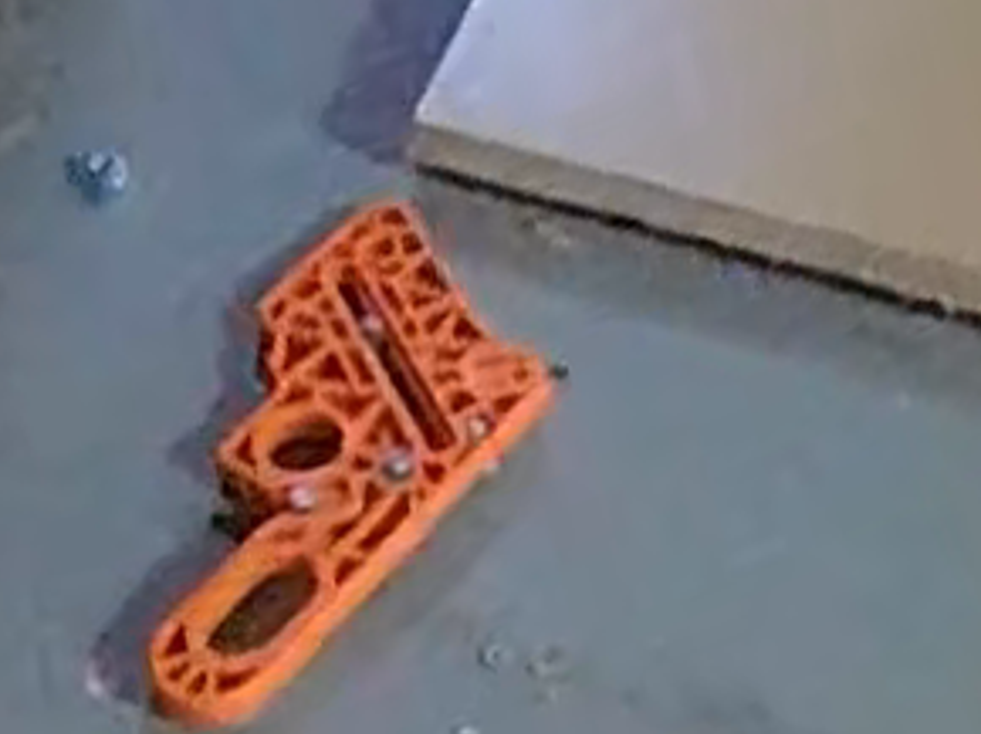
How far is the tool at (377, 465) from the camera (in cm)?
67.5
